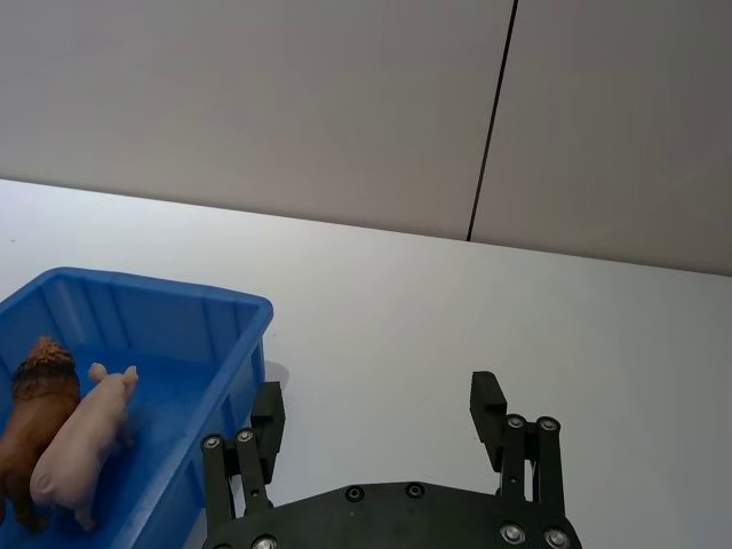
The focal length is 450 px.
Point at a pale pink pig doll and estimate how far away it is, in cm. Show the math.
Position in the image: (64, 477)
Endpoints: (61, 506), (119, 374)
Apparent size = sqrt((119 - 61)**2 + (506 - 374)**2) = 144 px
Real size ~ 7.7 cm
Distance = focal length * real size / apparent size = 450 * 7.7 / 144 = 24.1 cm
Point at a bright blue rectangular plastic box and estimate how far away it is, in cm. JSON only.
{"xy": [191, 337], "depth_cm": 34.1}
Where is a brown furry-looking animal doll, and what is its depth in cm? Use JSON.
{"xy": [47, 397], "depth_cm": 25.8}
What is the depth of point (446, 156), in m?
0.50
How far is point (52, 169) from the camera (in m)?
0.59
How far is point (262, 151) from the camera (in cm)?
53.5
